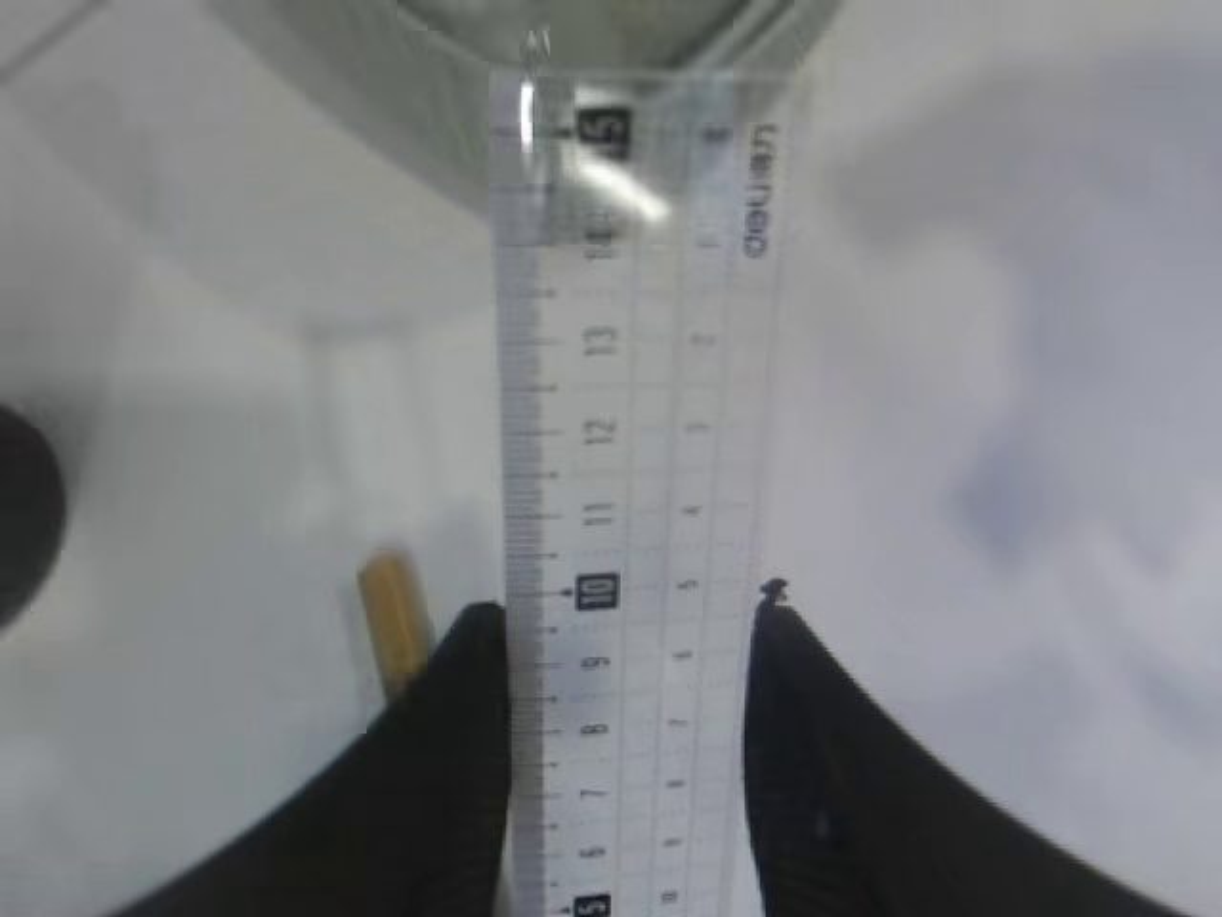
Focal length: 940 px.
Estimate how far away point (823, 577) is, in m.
0.278
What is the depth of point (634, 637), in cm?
11.5
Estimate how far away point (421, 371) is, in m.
0.296
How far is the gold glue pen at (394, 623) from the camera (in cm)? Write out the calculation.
Real size ≈ 1.7 cm
Edges: (370, 629), (427, 616)
Size in the image = √((427 - 370)² + (629 - 616)²) = 58 px
Distance = focal length · real size / size in the image = 940 · 1.7 / 58 = 27.6 cm
